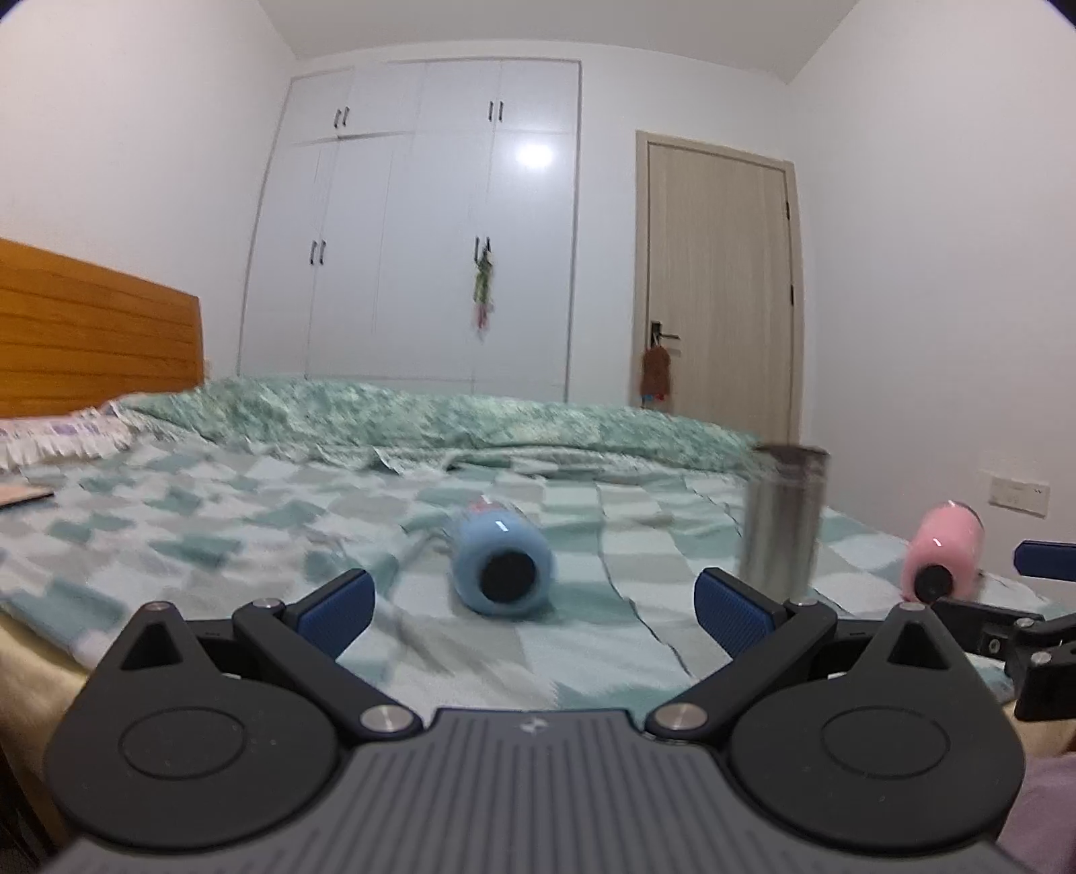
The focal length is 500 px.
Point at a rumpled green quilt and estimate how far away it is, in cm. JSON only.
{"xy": [437, 417], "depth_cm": 122.4}
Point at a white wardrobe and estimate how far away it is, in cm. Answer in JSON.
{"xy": [417, 221], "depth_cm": 227.6}
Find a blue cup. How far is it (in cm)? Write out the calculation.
Location: (504, 563)
Opposite edges: (452, 566), (551, 552)
Apparent size = sqrt((551 - 452)^2 + (566 - 552)^2) = 100 px
True size: about 7.7 cm
Depth = focal length * true size / apparent size = 500 * 7.7 / 100 = 38.5 cm
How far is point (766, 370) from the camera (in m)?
2.356
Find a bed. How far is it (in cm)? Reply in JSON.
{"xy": [202, 511], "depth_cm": 58.5}
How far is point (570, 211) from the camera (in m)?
2.284
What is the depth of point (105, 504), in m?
0.521
